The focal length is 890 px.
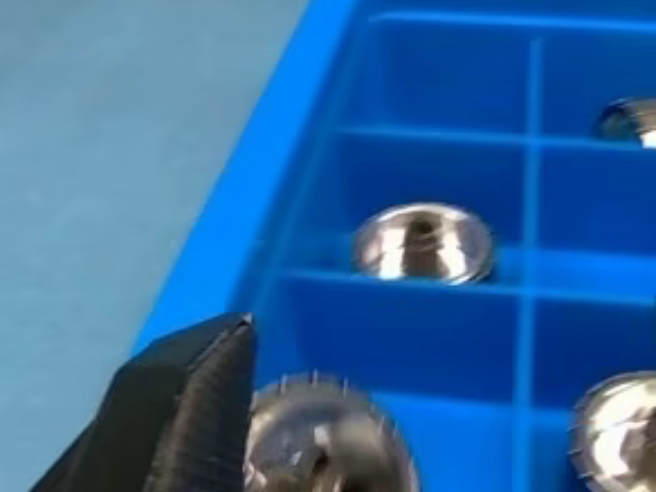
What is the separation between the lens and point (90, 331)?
0.225 m

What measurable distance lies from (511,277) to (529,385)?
5.4 cm

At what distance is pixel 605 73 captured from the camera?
0.250m

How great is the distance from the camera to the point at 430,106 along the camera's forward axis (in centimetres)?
26.6

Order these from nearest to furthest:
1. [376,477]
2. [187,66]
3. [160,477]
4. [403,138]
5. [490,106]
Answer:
[160,477], [376,477], [403,138], [490,106], [187,66]

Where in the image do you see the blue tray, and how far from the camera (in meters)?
(326,28), 0.231 meters

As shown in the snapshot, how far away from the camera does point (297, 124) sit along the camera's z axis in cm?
19.6

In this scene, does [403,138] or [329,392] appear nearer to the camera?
[329,392]

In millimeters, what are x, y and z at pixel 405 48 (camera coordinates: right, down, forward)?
(23, -58, 257)

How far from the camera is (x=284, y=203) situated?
0.183m

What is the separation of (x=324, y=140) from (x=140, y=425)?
0.459 feet

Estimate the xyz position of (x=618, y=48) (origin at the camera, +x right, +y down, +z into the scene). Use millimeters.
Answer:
(83, -56, 246)

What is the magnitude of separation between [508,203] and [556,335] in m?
0.053

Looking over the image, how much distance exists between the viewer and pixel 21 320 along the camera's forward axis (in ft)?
0.754

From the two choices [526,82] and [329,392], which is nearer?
[329,392]

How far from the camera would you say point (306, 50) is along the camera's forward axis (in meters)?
0.224

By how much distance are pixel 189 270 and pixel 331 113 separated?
0.072 m

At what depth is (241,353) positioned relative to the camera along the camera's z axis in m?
0.100
